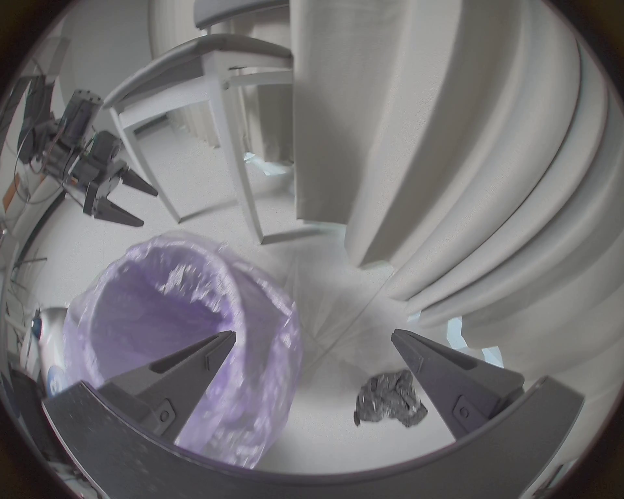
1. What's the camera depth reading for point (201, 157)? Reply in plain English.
The camera sees point (201, 157) at a depth of 0.754 metres.
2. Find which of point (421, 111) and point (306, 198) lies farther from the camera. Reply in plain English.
Between point (421, 111) and point (306, 198), the one lying at greater depth is point (306, 198).
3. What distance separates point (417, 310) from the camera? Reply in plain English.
The camera sees point (417, 310) at a depth of 0.305 metres.
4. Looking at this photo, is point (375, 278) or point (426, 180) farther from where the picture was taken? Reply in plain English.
Between point (375, 278) and point (426, 180), the more distant from the lens is point (375, 278).
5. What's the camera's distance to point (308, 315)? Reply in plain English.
Relative to the camera, point (308, 315) sits at a depth of 0.362 metres.
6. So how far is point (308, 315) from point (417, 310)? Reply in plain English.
Taking depth into account, point (308, 315) and point (417, 310) are 0.237 metres apart.
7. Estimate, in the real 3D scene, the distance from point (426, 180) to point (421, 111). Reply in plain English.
Going straight from point (426, 180) to point (421, 111) covers 0.104 metres.
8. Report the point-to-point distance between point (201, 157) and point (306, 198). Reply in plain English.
The distance separating point (201, 157) and point (306, 198) is roughly 0.784 metres.
